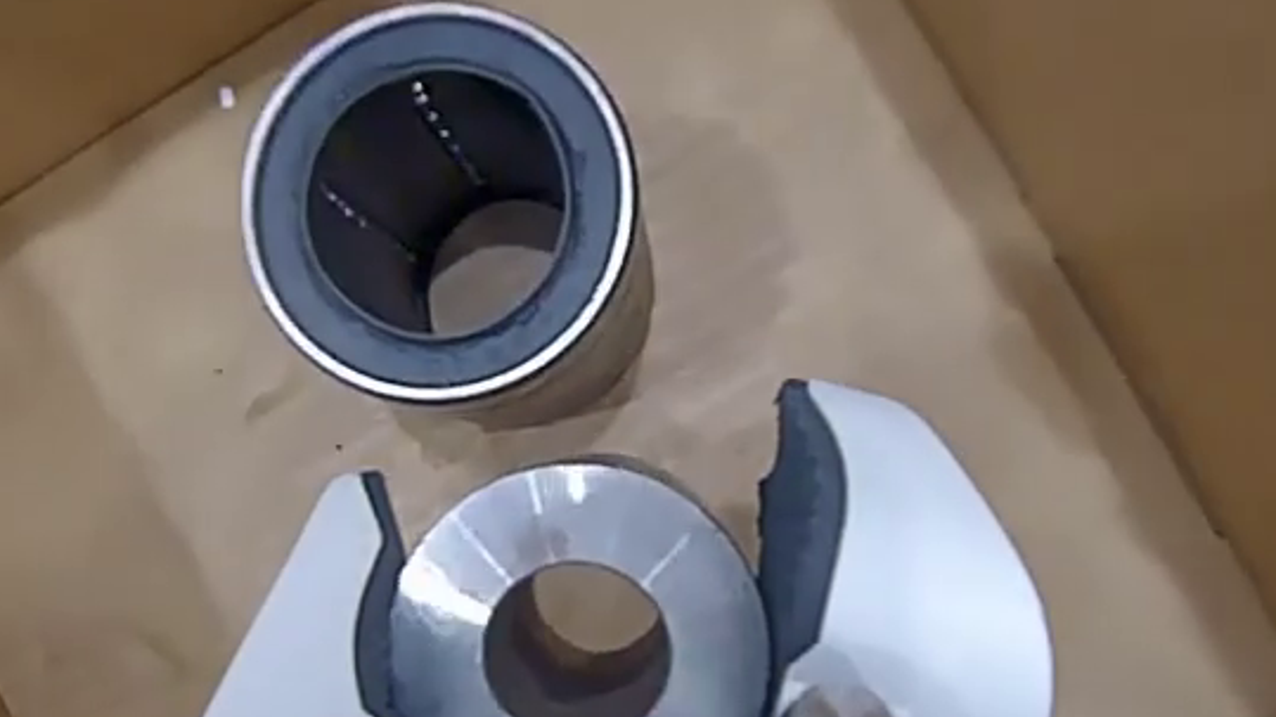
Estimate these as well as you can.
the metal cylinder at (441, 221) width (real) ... 0.050 m
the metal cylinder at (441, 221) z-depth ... 0.195 m
